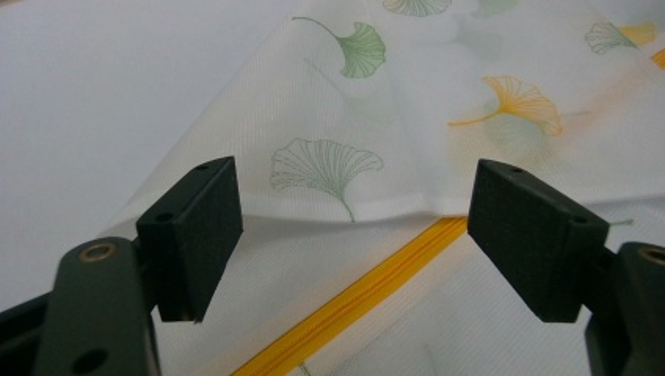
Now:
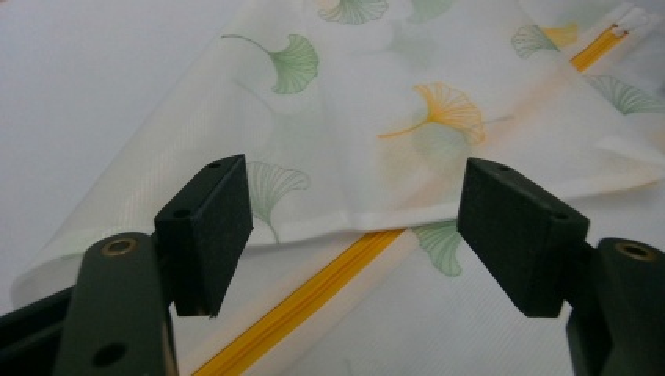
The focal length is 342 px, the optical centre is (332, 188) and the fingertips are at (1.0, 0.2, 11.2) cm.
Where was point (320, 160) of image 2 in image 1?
[392, 143]
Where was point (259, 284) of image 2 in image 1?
[334, 261]
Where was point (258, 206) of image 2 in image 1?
[331, 183]
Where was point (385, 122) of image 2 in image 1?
[455, 111]
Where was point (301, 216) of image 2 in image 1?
[375, 196]
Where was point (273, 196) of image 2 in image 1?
[346, 175]
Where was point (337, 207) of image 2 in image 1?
[412, 189]
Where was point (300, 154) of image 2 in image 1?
[372, 136]
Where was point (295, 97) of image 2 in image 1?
[364, 82]
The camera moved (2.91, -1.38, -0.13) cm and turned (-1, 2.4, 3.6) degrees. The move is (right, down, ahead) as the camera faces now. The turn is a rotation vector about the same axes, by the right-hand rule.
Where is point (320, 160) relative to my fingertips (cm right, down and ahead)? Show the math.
In image 1: (392, 143)
Lens distortion: small
With the camera's turn undone = (392, 143) rotated by (1, -2.4, -3.6) degrees = (374, 134)
Shift in x = 374 - 320 = 54 px
Pixels from centre = 374 - 332 = 42 px
Depth = (focal length * move right - pixels from centre * move ahead) / shift = (342 * 2.91 - 42 * (-0.13)) / 54 = (995.22 - (-5.46)) / 54 = 1000.68 / 54 = 18.5 cm
Right of the camera = (x - centre x) * depth / focal length = (320 - 332) * 18.5 / 342 = -0.6 cm
Down from the camera = (y - centre y) * depth / focal length = (160 - 188) * 18.5 / 342 = -1.5 cm
From the fingertips = (right, down, depth) - fingertips = (-0.6, -1.5, 18.5) - (1.0, 0.2, 11.2) = (-1.6, -1.7, 7.3) cm
Would the fingertips close on that exact spot? no
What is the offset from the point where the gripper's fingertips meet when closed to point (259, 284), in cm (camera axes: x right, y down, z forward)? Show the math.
In image 1: (334, 261)
Lens distortion: small
With the camera's turn undone = (334, 261) rotated by (1, -2.4, -3.6) degrees = (324, 255)
Shift in x = 324 - 259 = 65 px
Pixels from centre = 324 - 332 = -8 px
Depth = (focal length * move right - pixels from centre * move ahead) / shift = (342 * 2.91 - (-8) * (-0.13)) / 65 = (995.22 - 1.04) / 65 = 994.18 / 65 = 15.3 cm
Right of the camera = (x - centre x) * depth / focal length = (259 - 332) * 15.3 / 342 = -3.3 cm
Down from the camera = (y - centre y) * depth / focal length = (284 - 188) * 15.3 / 342 = 4.3 cm
From the fingertips = (right, down, depth) - fingertips = (-3.3, 4.3, 15.3) - (1.0, 0.2, 11.2) = (-4.3, 4.1, 4.1) cm
Would the fingertips close on that exact spot? no
